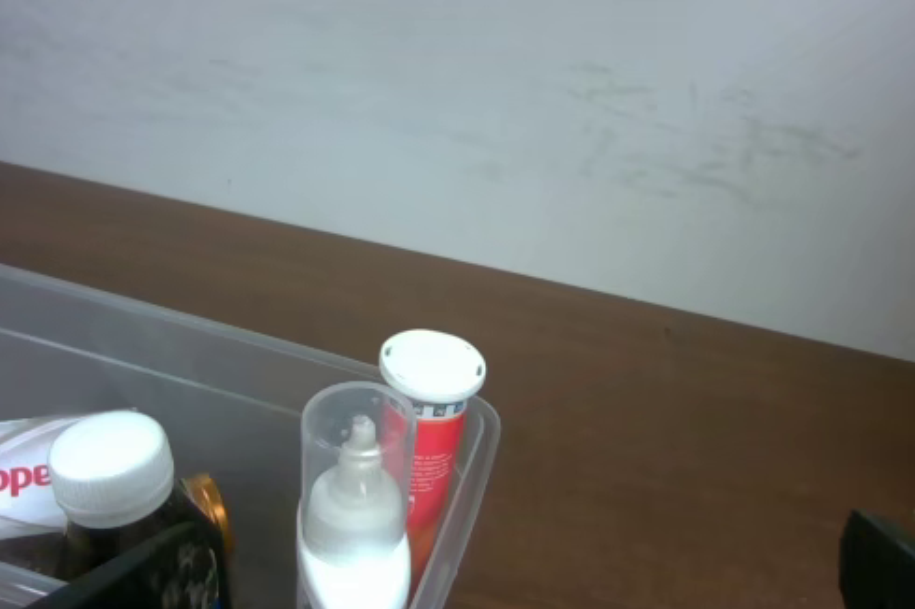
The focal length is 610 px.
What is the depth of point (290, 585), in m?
0.275
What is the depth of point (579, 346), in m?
0.523
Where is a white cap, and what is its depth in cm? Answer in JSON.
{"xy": [111, 469], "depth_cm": 17.0}
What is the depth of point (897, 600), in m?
0.076
